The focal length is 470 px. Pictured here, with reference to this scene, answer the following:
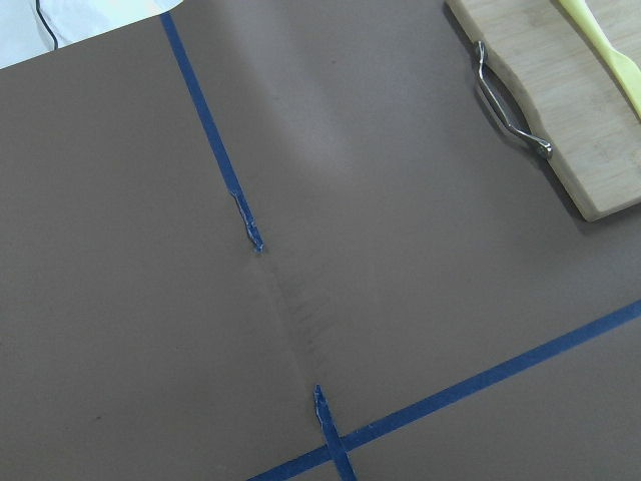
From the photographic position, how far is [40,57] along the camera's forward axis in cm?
41.9

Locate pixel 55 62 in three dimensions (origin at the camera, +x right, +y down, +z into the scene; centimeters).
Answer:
(-23.8, -16.2, 41.7)

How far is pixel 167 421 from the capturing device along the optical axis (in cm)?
31.9

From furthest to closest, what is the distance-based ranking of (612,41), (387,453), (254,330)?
(612,41), (254,330), (387,453)

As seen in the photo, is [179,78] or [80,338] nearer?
[80,338]

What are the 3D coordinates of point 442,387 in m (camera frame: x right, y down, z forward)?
(0.083, 0.099, 0.321)

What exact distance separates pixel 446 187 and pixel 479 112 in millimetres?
76

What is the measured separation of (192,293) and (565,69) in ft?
1.14

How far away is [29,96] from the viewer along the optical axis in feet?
1.33

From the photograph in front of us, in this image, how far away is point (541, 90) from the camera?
0.38 metres

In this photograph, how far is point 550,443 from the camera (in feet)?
1.01

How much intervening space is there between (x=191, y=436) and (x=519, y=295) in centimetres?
25.1

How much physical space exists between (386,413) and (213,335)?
5.22 inches

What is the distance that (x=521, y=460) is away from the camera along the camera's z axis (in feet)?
1.00

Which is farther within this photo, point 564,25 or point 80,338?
point 564,25

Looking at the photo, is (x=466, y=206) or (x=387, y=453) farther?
(x=466, y=206)

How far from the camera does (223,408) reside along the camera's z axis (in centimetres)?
32.0

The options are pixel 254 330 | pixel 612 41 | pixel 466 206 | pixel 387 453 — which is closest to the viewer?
pixel 387 453

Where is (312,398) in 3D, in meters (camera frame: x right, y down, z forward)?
(-0.006, 0.107, 0.321)

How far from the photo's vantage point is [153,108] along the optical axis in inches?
15.69

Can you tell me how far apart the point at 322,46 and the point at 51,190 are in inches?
10.19

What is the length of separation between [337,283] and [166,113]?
0.677 feet

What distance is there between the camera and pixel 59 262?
35.7cm
